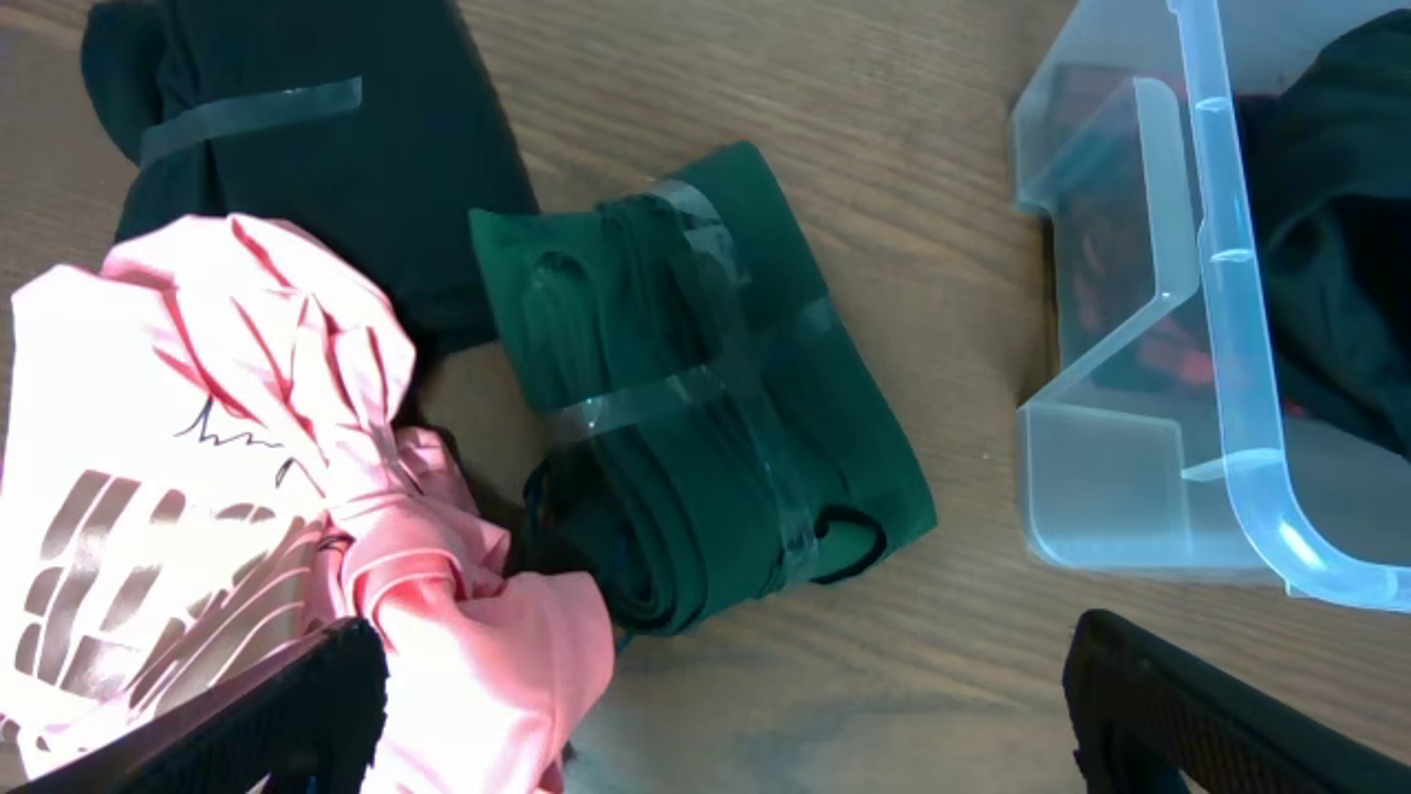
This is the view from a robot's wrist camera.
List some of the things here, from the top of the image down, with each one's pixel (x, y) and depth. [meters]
1. dark green folded cloth: [389, 184], 0.267 m
2. clear plastic bin: [1162, 442], 0.216 m
3. pink cloth: [206, 468], 0.222 m
4. dark green folded cloth: [680, 517], 0.230 m

